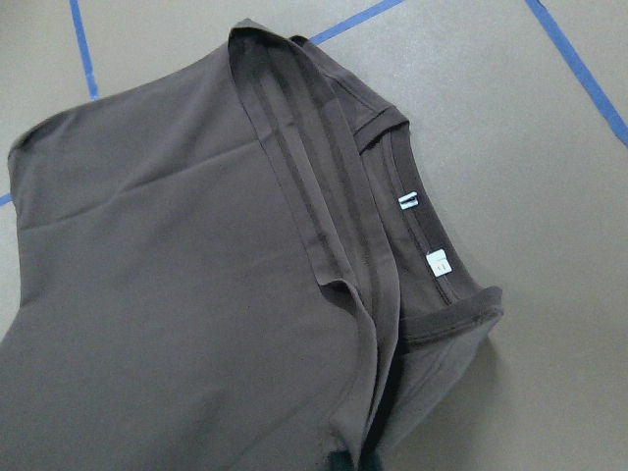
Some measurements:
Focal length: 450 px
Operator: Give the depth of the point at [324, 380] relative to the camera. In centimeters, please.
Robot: 31.7
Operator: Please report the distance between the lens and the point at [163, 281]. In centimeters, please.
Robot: 37.9
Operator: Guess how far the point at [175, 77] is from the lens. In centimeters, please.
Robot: 43.5
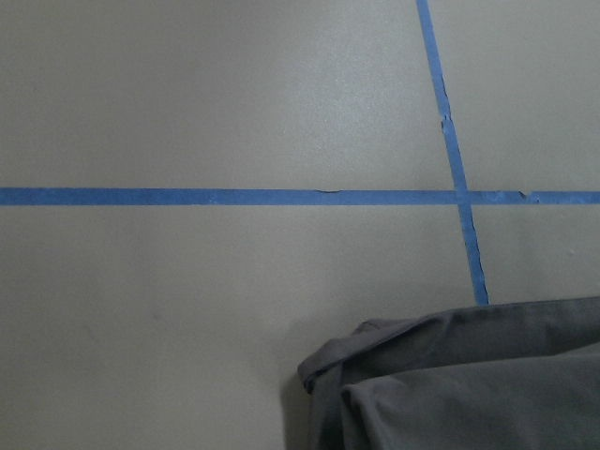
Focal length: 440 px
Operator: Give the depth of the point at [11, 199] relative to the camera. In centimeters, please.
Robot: 23.3
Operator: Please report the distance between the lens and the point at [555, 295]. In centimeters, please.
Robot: 29.6
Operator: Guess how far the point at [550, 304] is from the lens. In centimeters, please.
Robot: 29.3
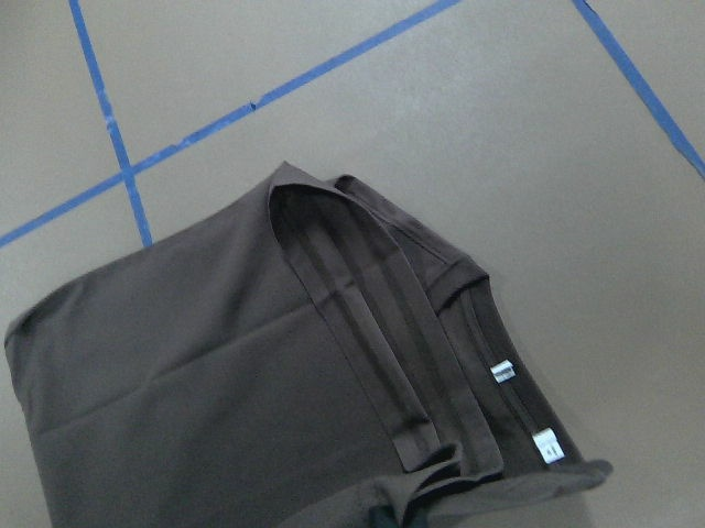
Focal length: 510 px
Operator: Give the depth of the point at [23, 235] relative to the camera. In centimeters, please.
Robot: 46.1
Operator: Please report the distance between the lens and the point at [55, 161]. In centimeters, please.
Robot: 47.3
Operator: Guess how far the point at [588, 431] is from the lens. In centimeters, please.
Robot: 32.4
